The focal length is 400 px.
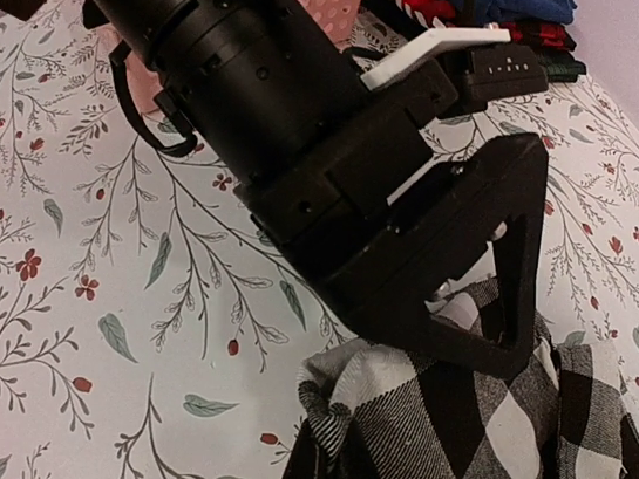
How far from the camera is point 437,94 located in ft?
0.325

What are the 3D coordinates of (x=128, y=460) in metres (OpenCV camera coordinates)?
(-0.094, 0.109, 0.160)

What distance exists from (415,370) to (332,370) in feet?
0.091

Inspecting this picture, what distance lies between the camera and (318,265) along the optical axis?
9.5cm

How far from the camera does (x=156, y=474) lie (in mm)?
159

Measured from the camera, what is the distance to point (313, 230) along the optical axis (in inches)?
3.76

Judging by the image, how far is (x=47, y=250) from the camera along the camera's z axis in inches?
7.99

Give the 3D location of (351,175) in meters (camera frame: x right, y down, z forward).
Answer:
(0.008, -0.016, 0.096)

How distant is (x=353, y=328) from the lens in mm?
84

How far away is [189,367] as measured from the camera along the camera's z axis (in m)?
0.187

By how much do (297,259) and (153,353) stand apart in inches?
5.22

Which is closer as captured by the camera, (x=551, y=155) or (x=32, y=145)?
(x=32, y=145)

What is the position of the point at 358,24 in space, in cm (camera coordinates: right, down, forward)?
(3.6, -20.4, 34.0)

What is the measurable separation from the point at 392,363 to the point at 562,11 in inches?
14.71

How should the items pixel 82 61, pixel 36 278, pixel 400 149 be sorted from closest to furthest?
pixel 400 149, pixel 36 278, pixel 82 61

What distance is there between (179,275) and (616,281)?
0.986 ft

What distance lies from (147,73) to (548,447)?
30.3cm

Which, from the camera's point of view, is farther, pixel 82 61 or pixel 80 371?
pixel 82 61

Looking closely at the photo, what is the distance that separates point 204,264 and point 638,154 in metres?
0.424

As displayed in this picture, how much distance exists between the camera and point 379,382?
0.104m

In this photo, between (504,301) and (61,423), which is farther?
(61,423)

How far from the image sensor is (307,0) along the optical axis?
0.830ft

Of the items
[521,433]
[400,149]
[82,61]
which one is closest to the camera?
[400,149]
